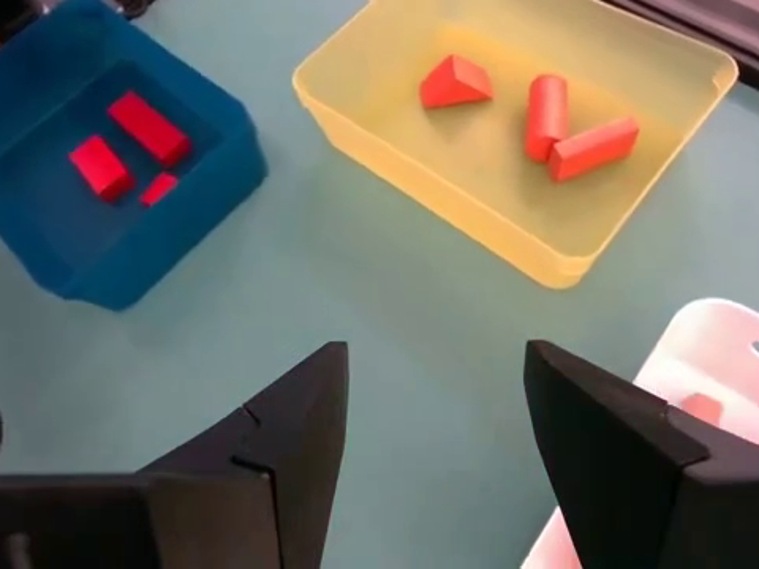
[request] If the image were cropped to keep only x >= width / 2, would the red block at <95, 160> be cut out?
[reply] yes
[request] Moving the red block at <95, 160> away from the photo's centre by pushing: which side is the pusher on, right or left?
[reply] right
